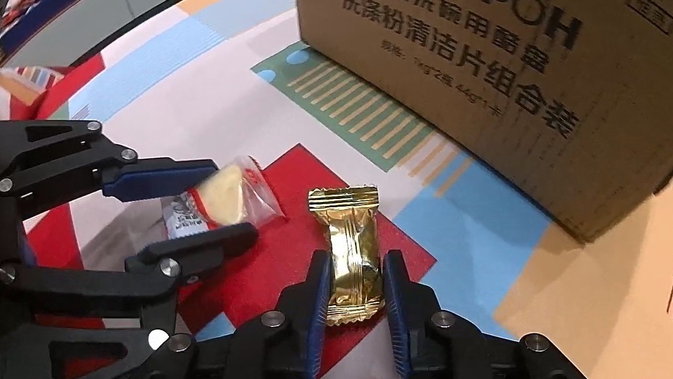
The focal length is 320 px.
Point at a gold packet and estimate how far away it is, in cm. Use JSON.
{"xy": [347, 210], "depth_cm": 13.1}
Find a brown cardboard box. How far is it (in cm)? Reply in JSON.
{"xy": [571, 23], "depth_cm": 7.9}
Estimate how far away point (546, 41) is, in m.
0.091
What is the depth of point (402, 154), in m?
0.169
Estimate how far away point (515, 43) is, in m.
0.102
